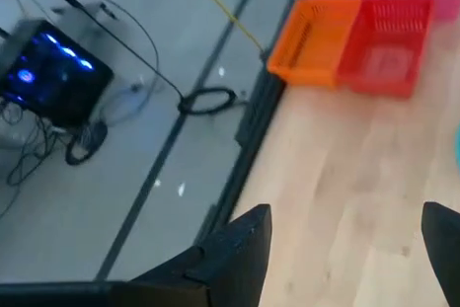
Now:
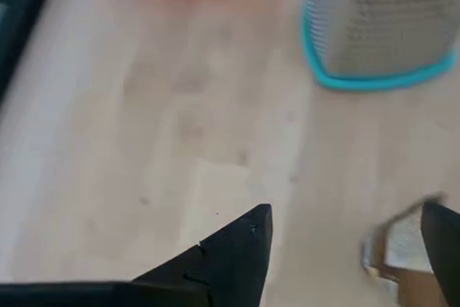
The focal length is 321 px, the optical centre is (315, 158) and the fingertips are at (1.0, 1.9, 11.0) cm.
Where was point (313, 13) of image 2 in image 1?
out of view
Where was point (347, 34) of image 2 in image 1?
out of view
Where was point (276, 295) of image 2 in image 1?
out of view
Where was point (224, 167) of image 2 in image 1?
[391, 256]
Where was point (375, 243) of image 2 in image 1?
out of view
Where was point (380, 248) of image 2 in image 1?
out of view
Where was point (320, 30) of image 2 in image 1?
out of view
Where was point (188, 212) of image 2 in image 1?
[360, 288]
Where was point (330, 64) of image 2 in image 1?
out of view
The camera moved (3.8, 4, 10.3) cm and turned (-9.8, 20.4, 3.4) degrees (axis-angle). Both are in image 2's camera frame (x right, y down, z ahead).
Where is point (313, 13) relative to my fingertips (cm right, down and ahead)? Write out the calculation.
In image 1: out of view, so can't triangulate
Depth ≈ 29.3 cm
Right of the camera = (x - centre x) * depth / focal length = (313 - 315) * 29.3 / 321 = -0.2 cm
Down from the camera = (y - centre y) * depth / focal length = (13 - 158) * 29.3 / 321 = -13.2 cm
From the fingertips = (right, down, depth) - fingertips = (-0.2, -13.2, 29.3) - (1.0, 1.9, 11.0) = (-1.2, -15.1, 18.3) cm
Would closing now pinch that exact spot? no
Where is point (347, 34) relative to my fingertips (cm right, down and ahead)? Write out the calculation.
In image 1: out of view, so can't triangulate
Depth ≈ 25.4 cm
Right of the camera = (x - centre x) * depth / focal length = (347 - 315) * 25.4 / 321 = 2.5 cm
Down from the camera = (y - centre y) * depth / focal length = (34 - 158) * 25.4 / 321 = -9.8 cm
From the fingertips = (right, down, depth) - fingertips = (2.5, -9.8, 25.4) - (1.0, 1.9, 11.0) = (1.5, -11.7, 14.4) cm
Would closing now pinch that exact spot? no
